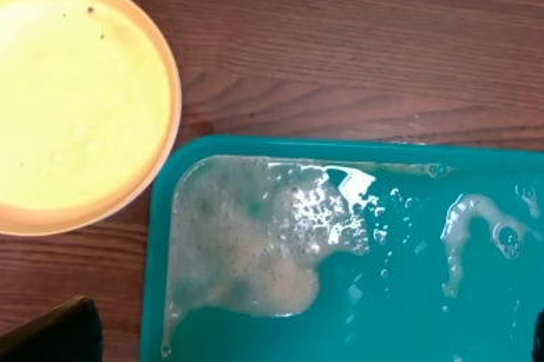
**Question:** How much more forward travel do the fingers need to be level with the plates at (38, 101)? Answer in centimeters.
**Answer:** 24.5

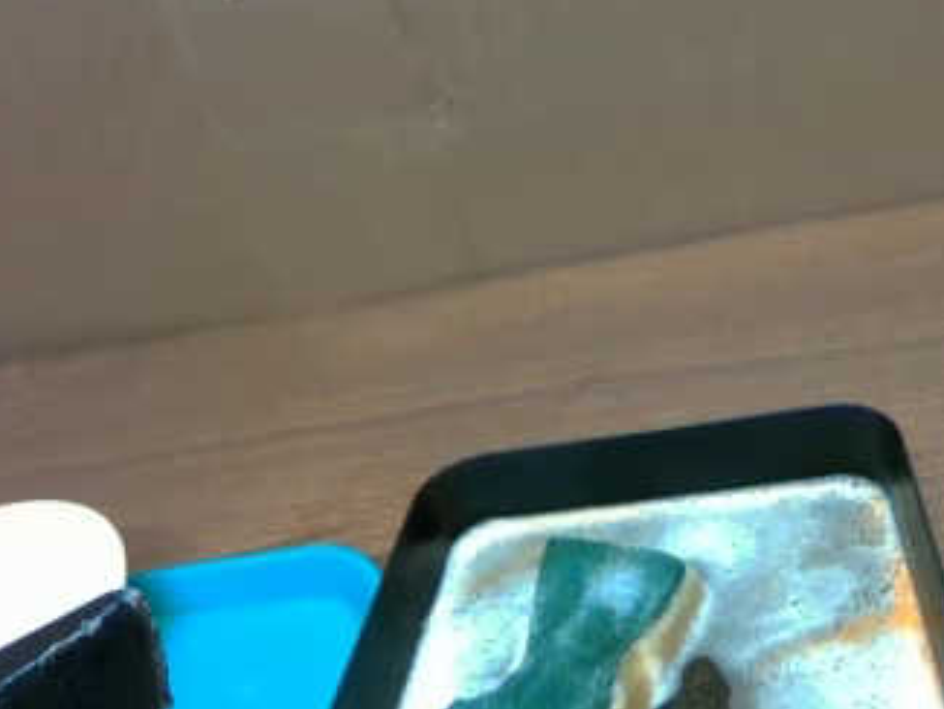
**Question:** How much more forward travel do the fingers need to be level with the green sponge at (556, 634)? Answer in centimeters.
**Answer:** 15.3

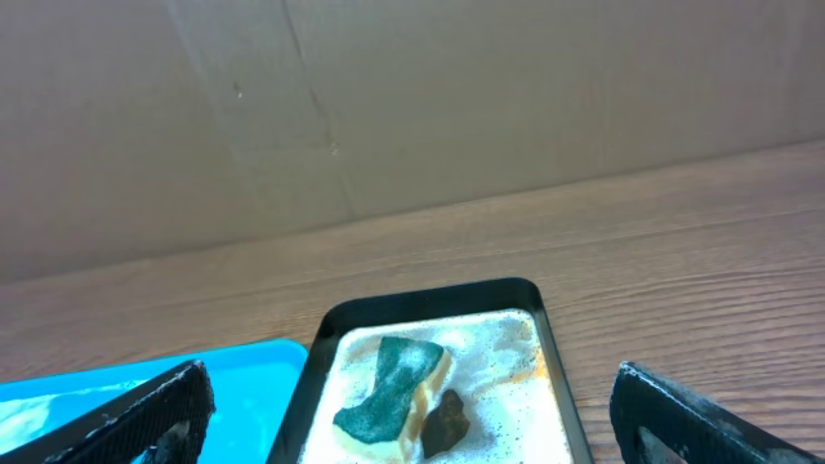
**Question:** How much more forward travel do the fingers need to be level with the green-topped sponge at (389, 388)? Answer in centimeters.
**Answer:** 14.5

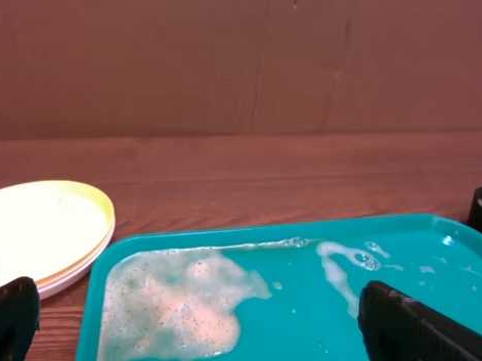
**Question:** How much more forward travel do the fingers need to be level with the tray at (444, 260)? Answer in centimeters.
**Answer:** 20.3

